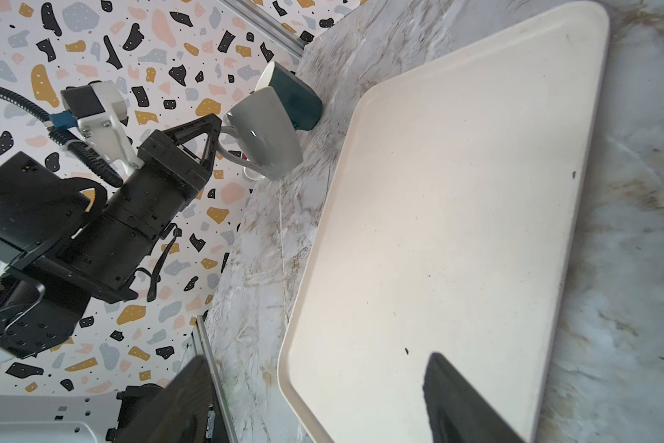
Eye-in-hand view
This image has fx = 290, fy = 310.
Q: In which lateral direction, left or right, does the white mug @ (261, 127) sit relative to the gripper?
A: left
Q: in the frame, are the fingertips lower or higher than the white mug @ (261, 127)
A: lower
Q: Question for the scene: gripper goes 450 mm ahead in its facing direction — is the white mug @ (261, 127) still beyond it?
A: nope
